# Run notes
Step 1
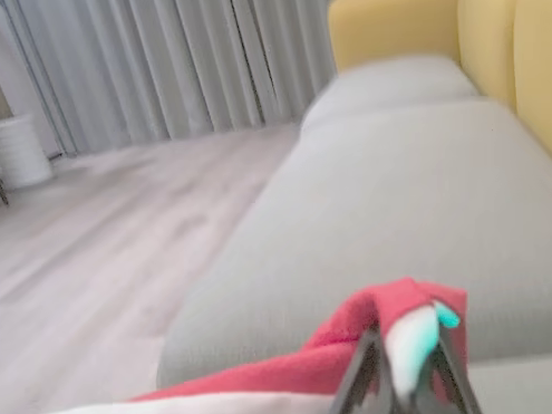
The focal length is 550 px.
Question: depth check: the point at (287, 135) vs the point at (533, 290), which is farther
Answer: The point at (287, 135)

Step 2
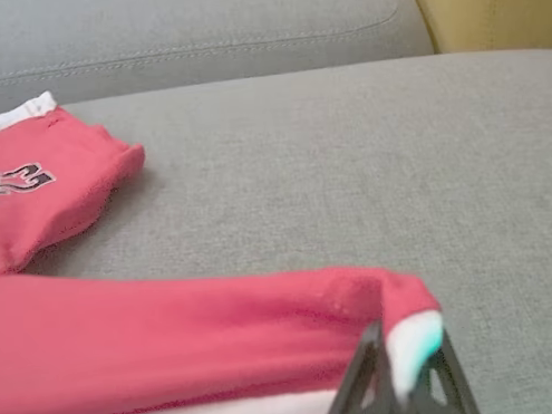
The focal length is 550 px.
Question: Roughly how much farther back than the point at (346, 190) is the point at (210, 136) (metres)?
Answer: 0.06 meters

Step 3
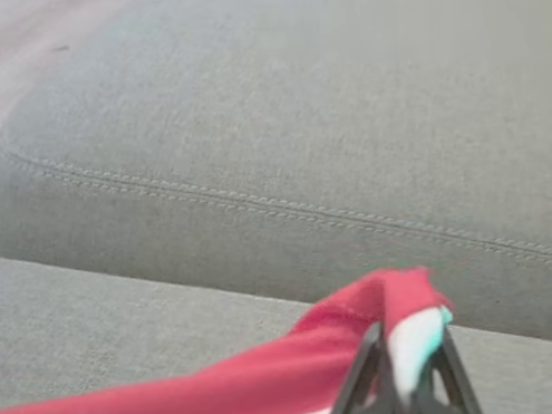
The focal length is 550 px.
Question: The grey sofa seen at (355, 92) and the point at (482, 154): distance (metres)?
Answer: 0.11 meters

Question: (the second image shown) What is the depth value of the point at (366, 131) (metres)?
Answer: 0.32 meters

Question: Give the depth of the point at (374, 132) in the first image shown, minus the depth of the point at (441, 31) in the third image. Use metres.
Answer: 0.71 meters

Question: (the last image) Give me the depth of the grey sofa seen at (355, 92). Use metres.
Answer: 0.42 meters

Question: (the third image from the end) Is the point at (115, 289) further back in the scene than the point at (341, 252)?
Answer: Yes

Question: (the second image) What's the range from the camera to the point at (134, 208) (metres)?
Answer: 0.29 meters

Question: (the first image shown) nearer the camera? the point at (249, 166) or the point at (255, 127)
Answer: The point at (249, 166)

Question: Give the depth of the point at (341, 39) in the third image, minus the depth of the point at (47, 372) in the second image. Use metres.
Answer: 0.30 meters

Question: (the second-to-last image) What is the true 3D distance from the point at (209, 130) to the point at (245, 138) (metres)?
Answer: 0.03 meters

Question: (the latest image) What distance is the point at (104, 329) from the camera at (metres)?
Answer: 0.25 meters

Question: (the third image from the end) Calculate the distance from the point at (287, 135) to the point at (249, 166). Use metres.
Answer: 0.59 meters

